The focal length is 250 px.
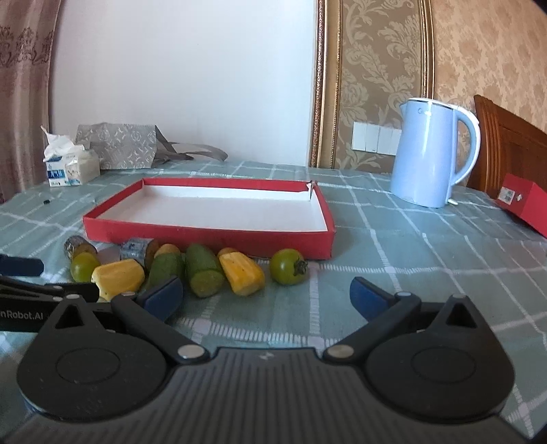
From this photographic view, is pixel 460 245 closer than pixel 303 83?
Yes

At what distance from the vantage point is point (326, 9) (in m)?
0.581

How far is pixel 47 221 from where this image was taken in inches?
12.77

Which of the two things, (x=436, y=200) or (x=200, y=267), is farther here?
(x=436, y=200)

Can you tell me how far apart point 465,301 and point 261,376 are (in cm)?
7.5

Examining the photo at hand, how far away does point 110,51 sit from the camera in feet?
2.504

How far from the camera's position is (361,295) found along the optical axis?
0.116 meters

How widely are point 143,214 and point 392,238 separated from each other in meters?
0.377

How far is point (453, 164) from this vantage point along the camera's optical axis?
17.32 inches

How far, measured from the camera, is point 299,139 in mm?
852

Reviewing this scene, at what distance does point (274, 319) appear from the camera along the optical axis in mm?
199

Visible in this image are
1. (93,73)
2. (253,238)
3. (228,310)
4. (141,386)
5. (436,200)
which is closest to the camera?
(141,386)

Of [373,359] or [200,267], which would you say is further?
[200,267]

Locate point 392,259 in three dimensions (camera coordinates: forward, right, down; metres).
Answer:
(0.287, 0.158, 0.053)

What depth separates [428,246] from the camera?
12.51 inches

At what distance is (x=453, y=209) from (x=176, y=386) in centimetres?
62.4

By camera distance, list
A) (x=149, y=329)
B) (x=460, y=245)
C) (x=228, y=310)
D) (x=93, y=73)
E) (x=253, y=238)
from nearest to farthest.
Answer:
(x=149, y=329) < (x=228, y=310) < (x=253, y=238) < (x=460, y=245) < (x=93, y=73)

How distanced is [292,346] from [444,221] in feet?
1.354

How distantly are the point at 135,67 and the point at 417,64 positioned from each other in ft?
3.388

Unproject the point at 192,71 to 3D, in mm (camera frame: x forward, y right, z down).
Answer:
(790, -261, -525)

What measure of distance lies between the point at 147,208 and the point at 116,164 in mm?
326

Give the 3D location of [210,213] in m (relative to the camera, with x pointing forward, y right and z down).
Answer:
(0.382, -0.083, -0.005)

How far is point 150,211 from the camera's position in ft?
1.246
